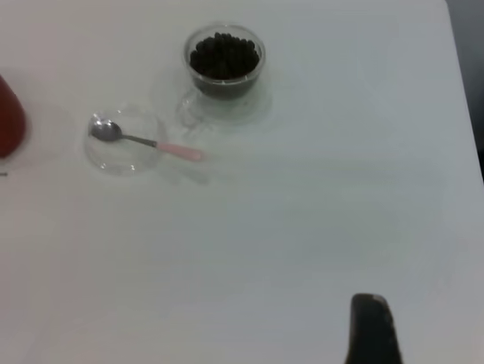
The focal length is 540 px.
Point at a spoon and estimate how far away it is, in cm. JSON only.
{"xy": [105, 130], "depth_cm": 59.7}
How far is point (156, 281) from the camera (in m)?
0.518
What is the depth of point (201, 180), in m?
0.578
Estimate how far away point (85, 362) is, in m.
0.478
